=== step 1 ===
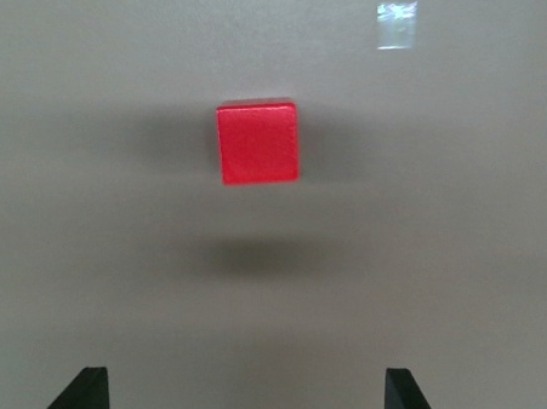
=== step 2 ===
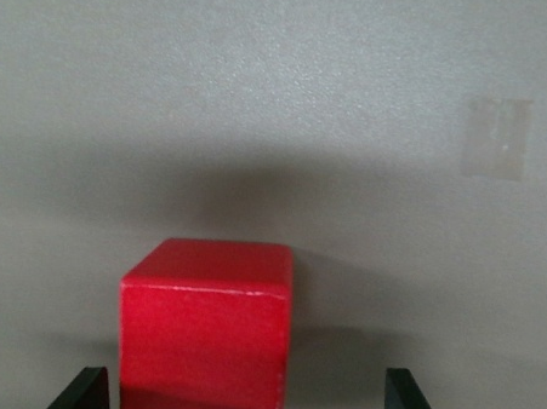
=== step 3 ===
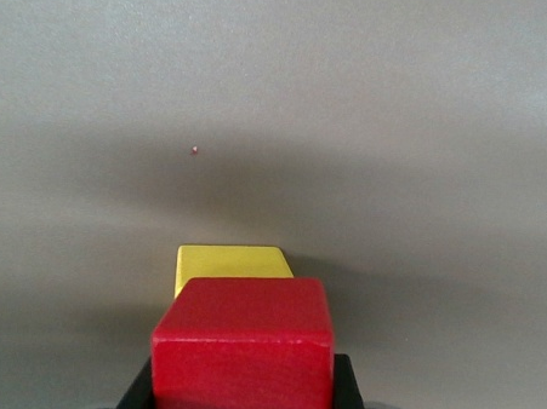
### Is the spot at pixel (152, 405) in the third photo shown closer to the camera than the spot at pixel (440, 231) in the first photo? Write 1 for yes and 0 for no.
1

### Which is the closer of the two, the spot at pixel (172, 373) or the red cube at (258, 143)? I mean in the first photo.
The red cube at (258, 143).

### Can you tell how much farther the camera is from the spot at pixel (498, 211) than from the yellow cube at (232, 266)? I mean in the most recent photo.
Roughly 4.2 centimeters.

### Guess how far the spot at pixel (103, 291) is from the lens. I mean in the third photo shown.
Roughly 22.7 centimeters.

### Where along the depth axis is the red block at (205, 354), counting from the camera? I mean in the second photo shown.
Roughly 14.1 centimeters.

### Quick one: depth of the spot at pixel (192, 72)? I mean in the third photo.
Roughly 20.5 centimeters.

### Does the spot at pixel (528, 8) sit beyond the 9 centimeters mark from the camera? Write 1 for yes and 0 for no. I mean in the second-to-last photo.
1

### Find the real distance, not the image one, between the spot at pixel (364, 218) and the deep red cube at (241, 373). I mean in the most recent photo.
Roughly 13.0 centimeters.

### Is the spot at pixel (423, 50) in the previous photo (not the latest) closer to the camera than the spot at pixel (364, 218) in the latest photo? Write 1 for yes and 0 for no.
1

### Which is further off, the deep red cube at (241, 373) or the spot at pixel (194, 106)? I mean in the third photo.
The spot at pixel (194, 106).

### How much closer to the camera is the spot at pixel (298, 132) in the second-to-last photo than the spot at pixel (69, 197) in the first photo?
18.3 centimeters.

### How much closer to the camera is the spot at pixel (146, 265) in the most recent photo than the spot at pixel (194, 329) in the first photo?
16.3 centimeters.

